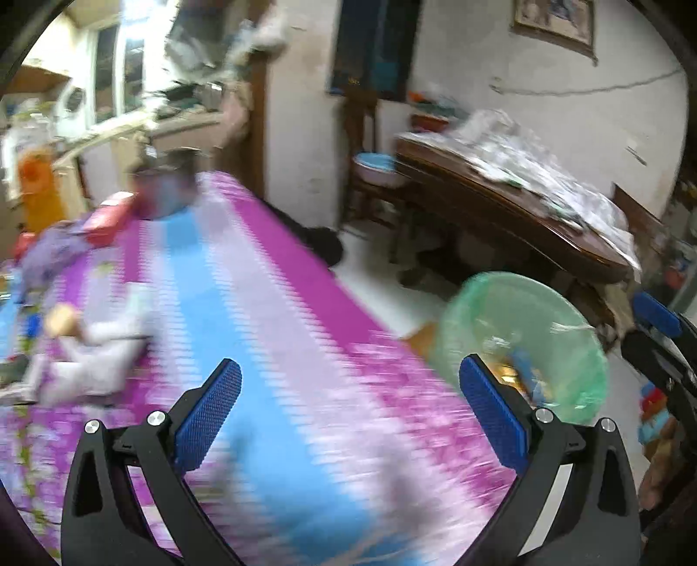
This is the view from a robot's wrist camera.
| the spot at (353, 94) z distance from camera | 1206 millimetres |
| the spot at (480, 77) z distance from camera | 1268 millimetres |
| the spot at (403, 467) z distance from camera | 154 millimetres |
